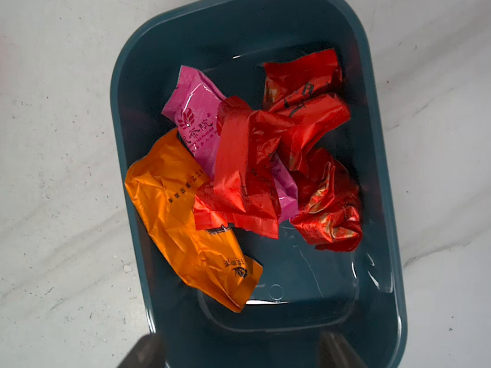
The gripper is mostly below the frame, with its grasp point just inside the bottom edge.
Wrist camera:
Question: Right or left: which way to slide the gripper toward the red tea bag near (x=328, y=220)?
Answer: The red tea bag near (x=328, y=220)? right.

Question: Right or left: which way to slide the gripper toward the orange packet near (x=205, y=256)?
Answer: The orange packet near (x=205, y=256)? left.

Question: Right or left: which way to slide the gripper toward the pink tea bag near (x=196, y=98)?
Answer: The pink tea bag near (x=196, y=98)? left.

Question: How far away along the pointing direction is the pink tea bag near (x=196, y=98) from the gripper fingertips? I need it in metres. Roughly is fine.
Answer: It's 0.15 m.

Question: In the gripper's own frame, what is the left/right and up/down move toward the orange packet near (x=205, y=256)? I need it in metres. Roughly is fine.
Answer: Move 0.03 m to the left and 0.06 m down.

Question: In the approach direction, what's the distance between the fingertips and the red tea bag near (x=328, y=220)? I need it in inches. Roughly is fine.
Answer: 4 in from the fingertips.

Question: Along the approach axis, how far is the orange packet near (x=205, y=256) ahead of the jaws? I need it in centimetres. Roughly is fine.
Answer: Something like 11 cm.

